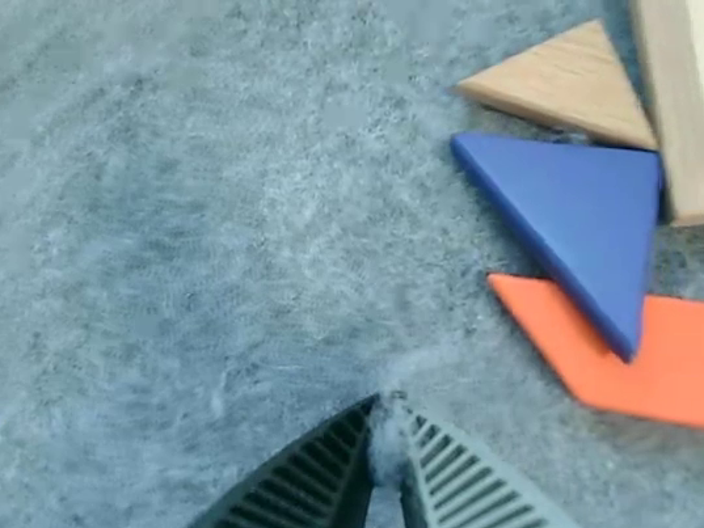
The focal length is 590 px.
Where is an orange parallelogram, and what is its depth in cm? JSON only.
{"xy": [670, 360], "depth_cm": 11.9}
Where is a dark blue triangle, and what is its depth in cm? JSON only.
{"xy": [572, 216], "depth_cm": 12.4}
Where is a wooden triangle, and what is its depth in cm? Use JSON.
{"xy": [564, 85], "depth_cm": 13.2}
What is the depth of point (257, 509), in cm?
9.5
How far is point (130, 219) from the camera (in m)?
0.166
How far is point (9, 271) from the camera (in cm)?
17.4
